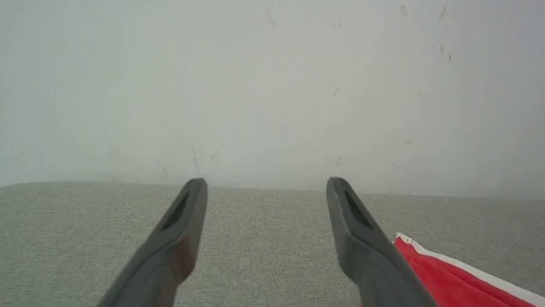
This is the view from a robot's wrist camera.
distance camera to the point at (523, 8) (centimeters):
45.8
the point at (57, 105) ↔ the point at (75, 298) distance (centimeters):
38.3
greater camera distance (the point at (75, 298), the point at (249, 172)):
point at (249, 172)
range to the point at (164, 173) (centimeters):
57.8
